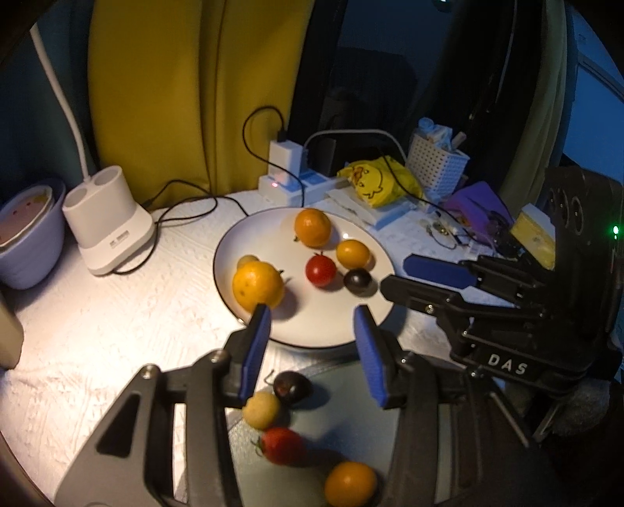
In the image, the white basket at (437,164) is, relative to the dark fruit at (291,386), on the right.
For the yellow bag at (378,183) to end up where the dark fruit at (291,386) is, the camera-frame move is 11.1 cm left, 18.6 cm down and 18.5 cm back.
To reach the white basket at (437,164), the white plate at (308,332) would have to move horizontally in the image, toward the right.
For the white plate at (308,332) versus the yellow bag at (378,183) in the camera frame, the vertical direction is down.
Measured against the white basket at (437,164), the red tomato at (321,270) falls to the left in the image.
